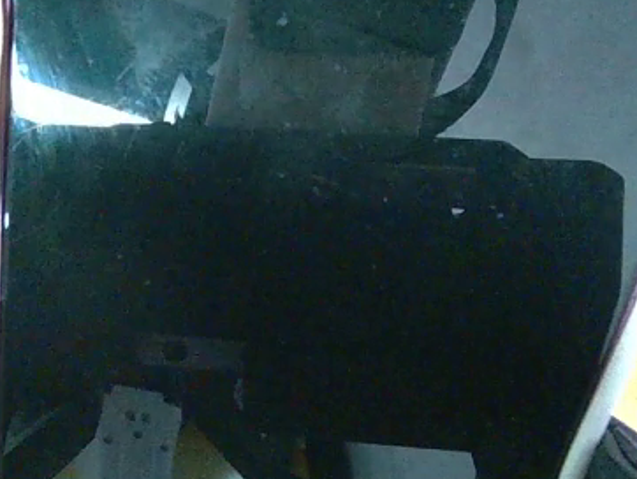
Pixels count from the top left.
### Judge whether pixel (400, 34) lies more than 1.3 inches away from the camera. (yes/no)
Yes.

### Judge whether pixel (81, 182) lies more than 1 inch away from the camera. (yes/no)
Yes.

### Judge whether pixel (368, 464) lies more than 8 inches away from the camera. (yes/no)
No.

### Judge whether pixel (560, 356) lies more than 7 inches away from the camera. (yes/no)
No.

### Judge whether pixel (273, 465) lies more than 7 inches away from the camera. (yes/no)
No.

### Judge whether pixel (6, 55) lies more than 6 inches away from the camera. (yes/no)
No.

